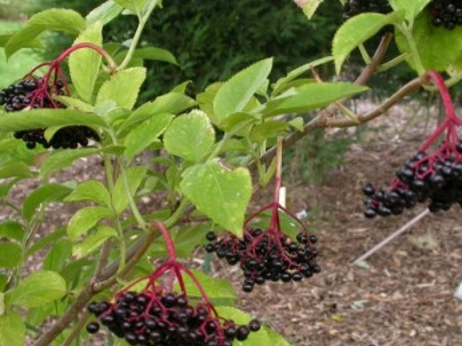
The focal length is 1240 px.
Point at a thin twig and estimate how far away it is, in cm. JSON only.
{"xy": [390, 238], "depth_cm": 313.4}
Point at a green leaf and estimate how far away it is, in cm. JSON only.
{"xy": [42, 120], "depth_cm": 102.2}
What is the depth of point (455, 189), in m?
0.998
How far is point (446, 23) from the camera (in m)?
1.055
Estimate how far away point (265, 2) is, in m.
3.199
